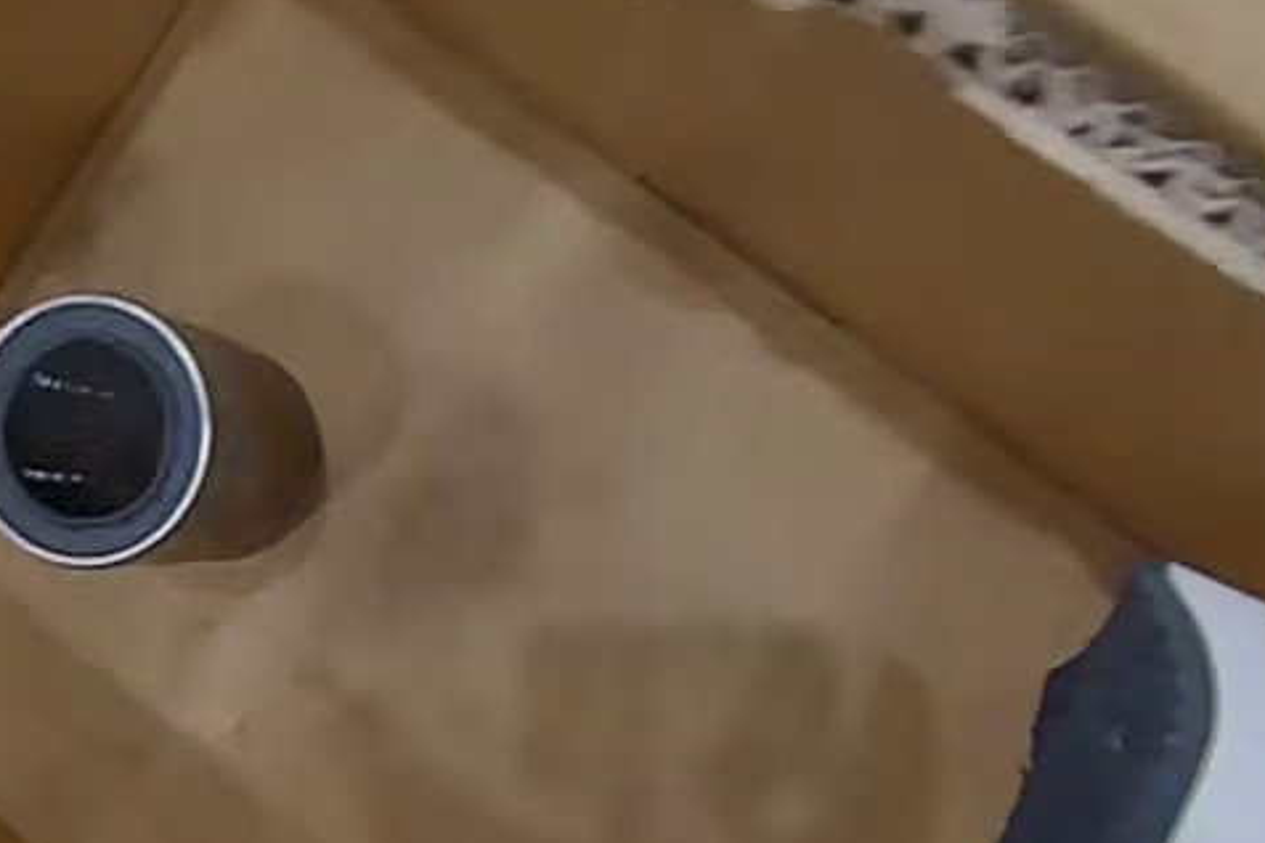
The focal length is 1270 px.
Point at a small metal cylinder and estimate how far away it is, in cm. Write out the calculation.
Pixel: (120, 438)
Edge pixels: (129, 299), (148, 561)
Size in the image = sqrt((148 - 129)^2 + (561 - 299)^2) = 263 px
Actual size: about 4.8 cm
Depth = focal length * actual size / size in the image = 1270 * 4.8 / 263 = 23.2 cm
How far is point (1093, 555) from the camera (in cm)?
26.3
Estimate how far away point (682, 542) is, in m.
0.281
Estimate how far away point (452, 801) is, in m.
0.294
